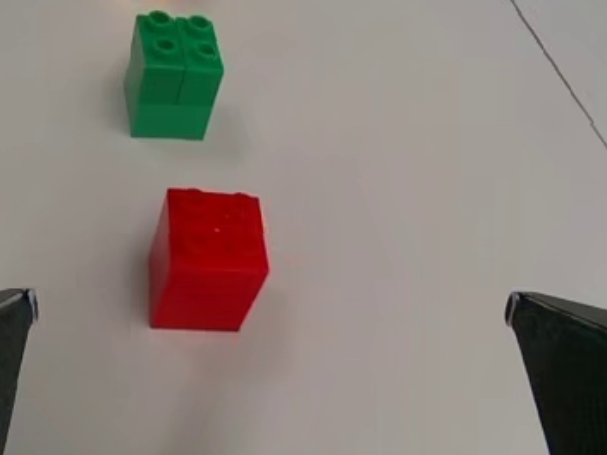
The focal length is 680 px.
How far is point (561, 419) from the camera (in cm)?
8.6
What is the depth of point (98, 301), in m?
0.226
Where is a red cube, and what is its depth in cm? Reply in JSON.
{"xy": [208, 260], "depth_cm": 20.2}
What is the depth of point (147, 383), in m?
0.214
